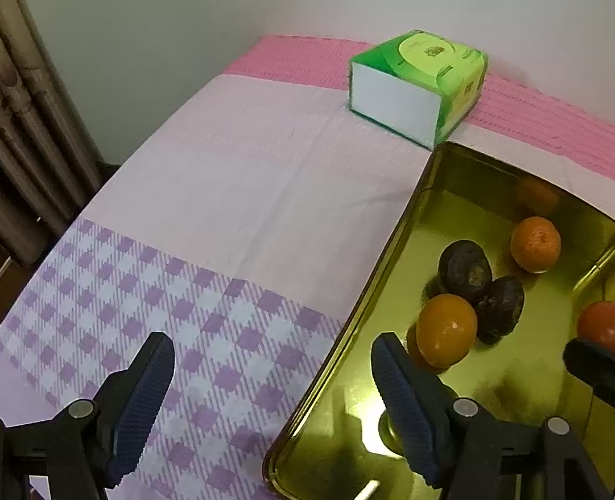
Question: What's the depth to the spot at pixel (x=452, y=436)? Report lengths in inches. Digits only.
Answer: 2.8

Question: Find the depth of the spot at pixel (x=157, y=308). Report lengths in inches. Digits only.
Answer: 8.4

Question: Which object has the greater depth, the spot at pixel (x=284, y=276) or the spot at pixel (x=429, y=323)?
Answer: spot at pixel (x=284, y=276)

